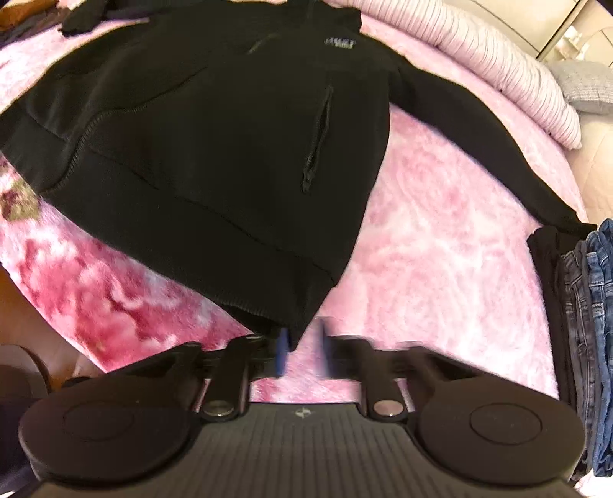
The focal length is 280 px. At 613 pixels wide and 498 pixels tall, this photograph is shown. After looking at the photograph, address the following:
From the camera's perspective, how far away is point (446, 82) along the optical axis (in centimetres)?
35.4

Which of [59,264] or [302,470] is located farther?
[59,264]

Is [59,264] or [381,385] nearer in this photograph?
[381,385]

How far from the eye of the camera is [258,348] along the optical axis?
9.4 cm

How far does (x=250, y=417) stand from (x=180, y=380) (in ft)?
0.073

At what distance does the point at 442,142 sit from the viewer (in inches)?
14.23

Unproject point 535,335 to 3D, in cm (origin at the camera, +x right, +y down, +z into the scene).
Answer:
(28.3, 9.2, 24.7)

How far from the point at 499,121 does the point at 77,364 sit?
629 millimetres

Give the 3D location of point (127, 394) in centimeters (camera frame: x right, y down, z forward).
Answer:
(-4.1, 3.2, 5.2)

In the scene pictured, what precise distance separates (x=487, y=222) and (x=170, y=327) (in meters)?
0.362

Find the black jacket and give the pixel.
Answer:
(214, 153)

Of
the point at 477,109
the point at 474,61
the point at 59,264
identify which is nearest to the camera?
the point at 59,264

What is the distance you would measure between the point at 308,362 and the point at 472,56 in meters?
0.888

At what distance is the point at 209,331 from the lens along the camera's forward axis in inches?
6.82

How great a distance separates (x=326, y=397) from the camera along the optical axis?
0.557 ft

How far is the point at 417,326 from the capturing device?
8.28 inches

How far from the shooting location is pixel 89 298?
0.159 metres

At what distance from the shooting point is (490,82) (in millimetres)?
581

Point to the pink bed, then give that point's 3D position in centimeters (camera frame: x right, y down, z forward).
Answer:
(440, 269), at (13.2, 0.9, 24.6)
